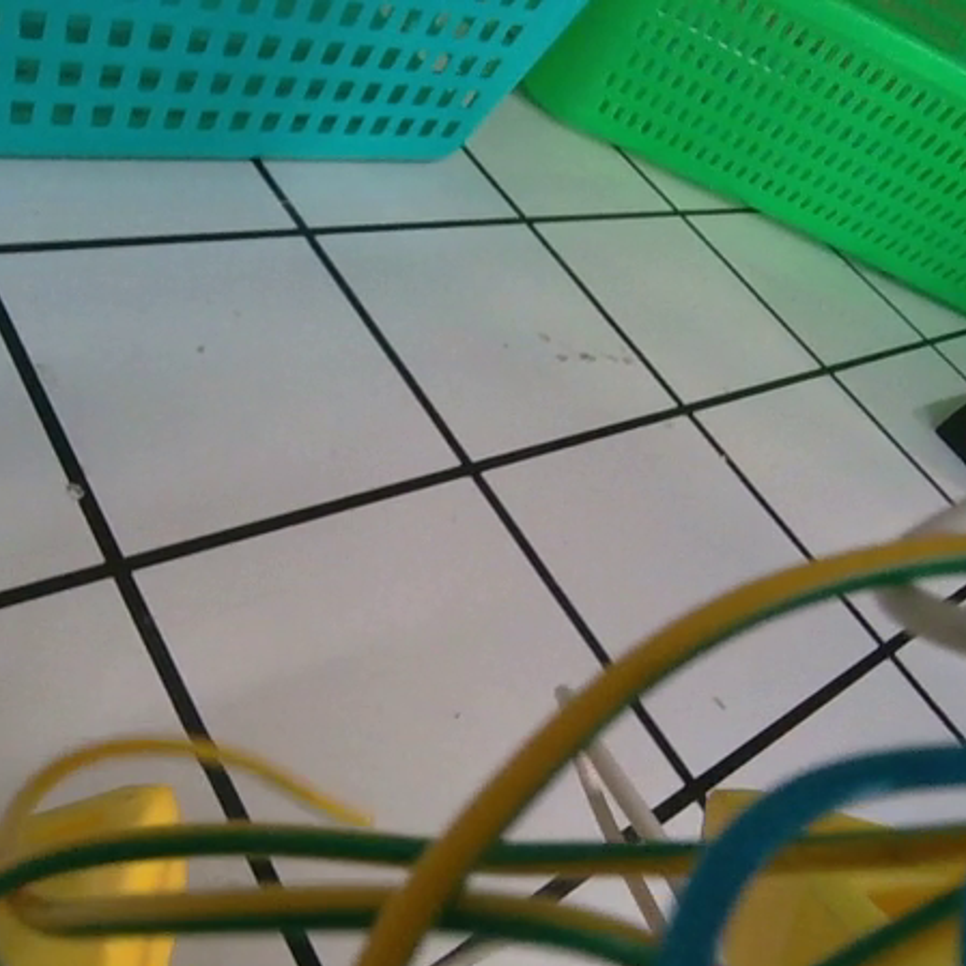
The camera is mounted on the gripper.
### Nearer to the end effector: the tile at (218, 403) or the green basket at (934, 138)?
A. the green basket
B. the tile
B

